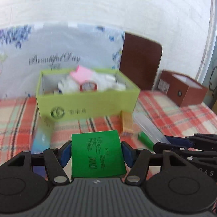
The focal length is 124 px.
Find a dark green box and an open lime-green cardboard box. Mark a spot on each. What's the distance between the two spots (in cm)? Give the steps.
Dark green box: at (97, 153), depth ≈ 13.1 cm
Open lime-green cardboard box: at (86, 103), depth ≈ 31.1 cm
Difference across the image ≈ 7.3 cm
Depth difference = 31.1 − 13.1 = 18.0 cm
Distance = √(difference across the image² + depth difference²) = √(7.3² + 18.0²) = 19.4 cm
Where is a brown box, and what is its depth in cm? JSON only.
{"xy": [183, 88], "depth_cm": 43.9}
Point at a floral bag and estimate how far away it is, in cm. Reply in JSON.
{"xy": [55, 55], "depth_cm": 35.8}
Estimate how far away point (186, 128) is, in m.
0.375
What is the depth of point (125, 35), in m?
0.380
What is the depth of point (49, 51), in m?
0.343
